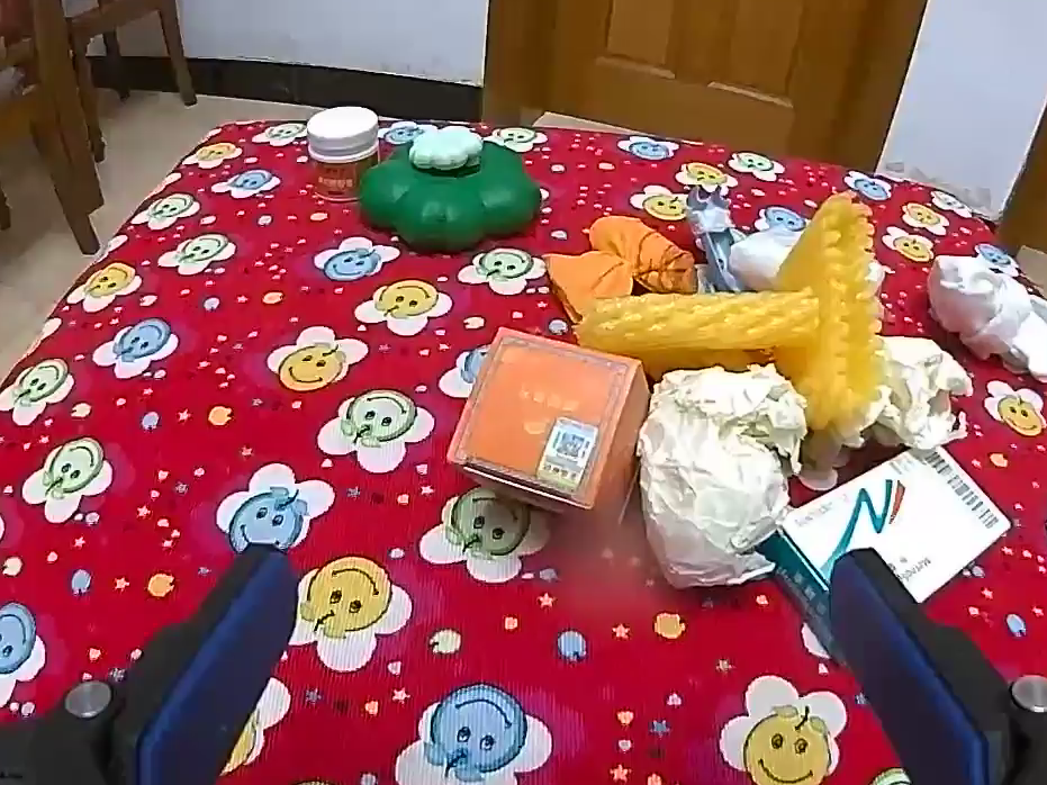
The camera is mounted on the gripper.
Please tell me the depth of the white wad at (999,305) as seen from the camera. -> 0.290 meters
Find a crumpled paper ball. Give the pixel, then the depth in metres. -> (718,477), 0.185 meters
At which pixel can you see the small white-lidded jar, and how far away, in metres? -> (343,151), 0.347 meters
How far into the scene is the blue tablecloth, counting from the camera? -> not visible
